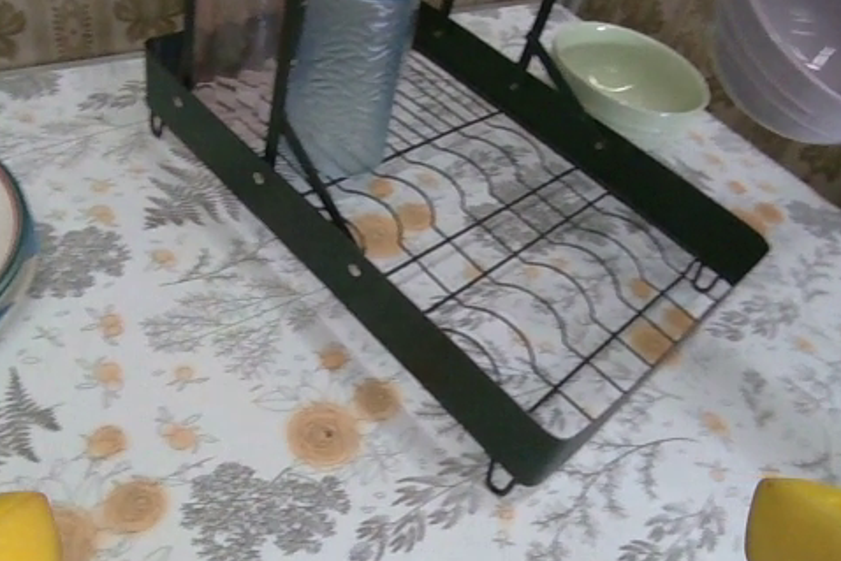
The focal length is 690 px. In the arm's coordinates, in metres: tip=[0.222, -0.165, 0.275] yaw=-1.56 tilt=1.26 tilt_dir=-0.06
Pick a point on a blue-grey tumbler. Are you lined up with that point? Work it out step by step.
Blue-grey tumbler: at (351, 57)
Going straight down, the gripper lands: below the picture
Offset right in the picture ≈ 0.002 m
Offset up in the picture ≈ 0.378 m
Picture right, in the arm's axes = (cos(yaw), sin(yaw)) = (cos(-1.56), sin(-1.56)) = (0.011, -1.000)
Picture up, in the arm's axes = (-sin(yaw), cos(yaw)) = (1.000, 0.011)
Move = offset right × picture right + offset up × picture up = 0.002 × (0.011, -1.000) + 0.378 × (1.000, 0.011) = (0.378, 0.002) m
New position = tip + move = (0.222, -0.165) + (0.378, 0.002) = (0.600, -0.163) m
Length of the move = √(0.378² + 0.002²) = 0.378 m
Lined up (within 0.02 m)? 0.378 ≥ 0.02, so no
